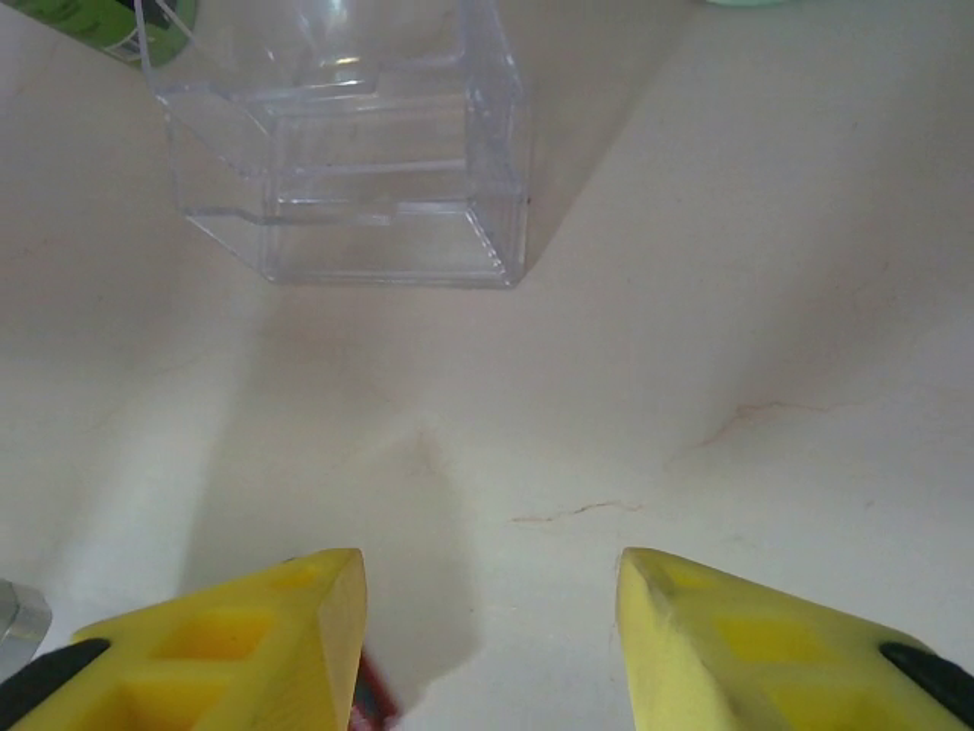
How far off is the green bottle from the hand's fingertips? 24.2cm, roughly.
